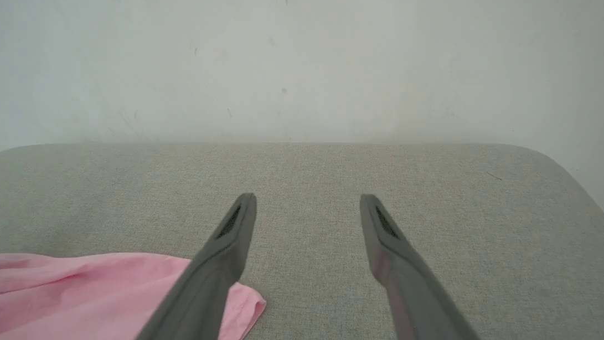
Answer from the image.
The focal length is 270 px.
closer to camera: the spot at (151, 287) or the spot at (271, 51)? Pretty sure it's the spot at (151, 287).
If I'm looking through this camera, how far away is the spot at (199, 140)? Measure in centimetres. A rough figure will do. It's about 64 centimeters away.
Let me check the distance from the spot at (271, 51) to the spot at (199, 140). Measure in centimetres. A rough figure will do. They're about 29 centimeters apart.
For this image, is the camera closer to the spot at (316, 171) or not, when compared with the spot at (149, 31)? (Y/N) Y
